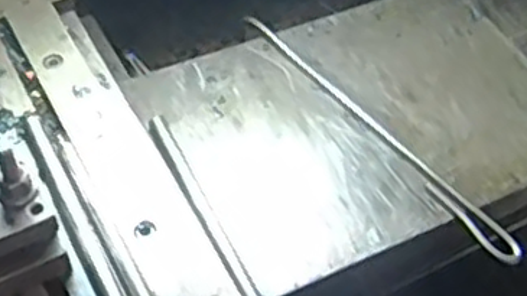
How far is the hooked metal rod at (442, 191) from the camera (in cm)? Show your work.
Edges: (243, 21), (522, 260)
True size ≈ 34.8 cm
Size in the image = sqrt((522 - 243)^2 + (260 - 21)^2) = 367 px
Focal length ≈ 880 px
Distance from the camera = focal length * true size / size in the image = 880 * 34.8 / 367 = 83.4 cm
